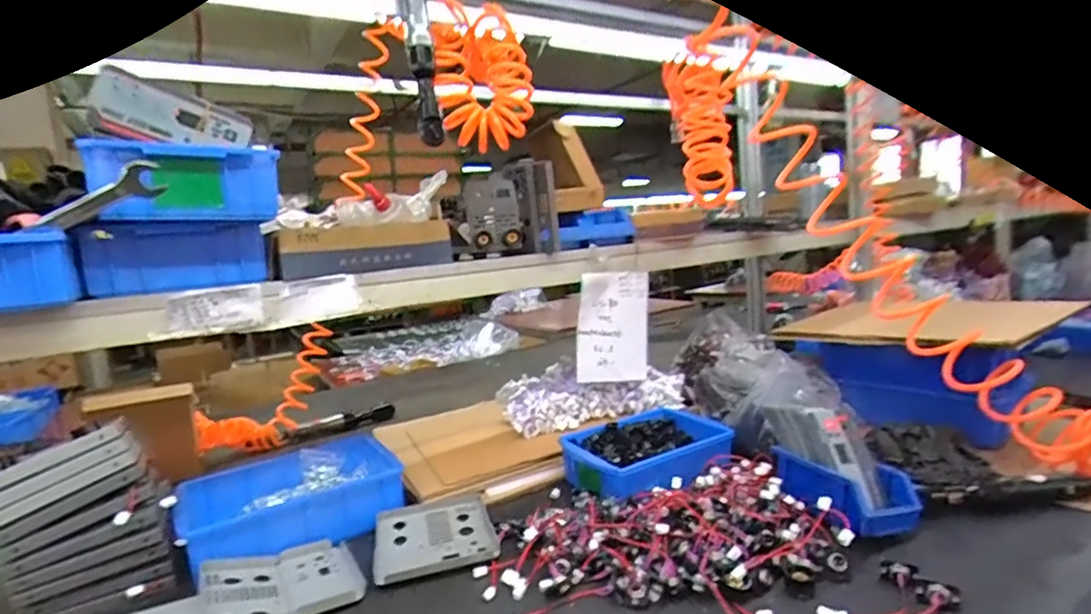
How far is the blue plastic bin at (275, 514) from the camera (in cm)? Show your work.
Edges: (176, 536), (402, 472)
True size: about 35.9 cm
Apparent size = sqrt((402 - 176)^2 + (536 - 472)^2) = 235 px
Focal length: about 550 px
Depth = focal length * true size / apparent size = 550 * 35.9 / 235 = 84.0 cm
